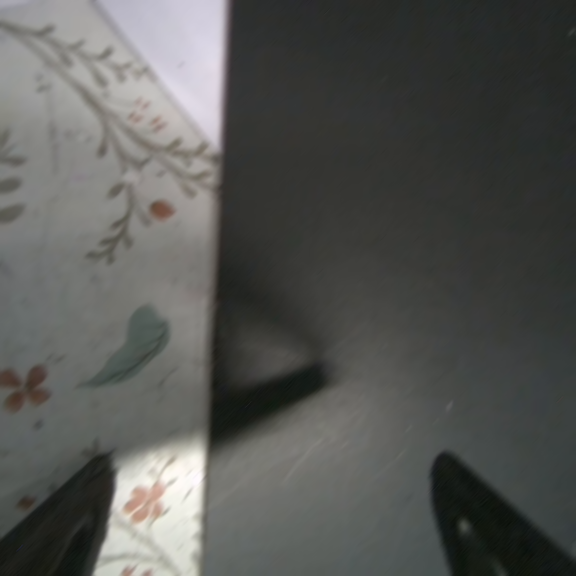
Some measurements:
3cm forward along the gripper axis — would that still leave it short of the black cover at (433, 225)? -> Yes.
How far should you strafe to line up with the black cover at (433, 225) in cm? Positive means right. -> +6.2
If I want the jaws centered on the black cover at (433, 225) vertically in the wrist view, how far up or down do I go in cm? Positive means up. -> +5.3
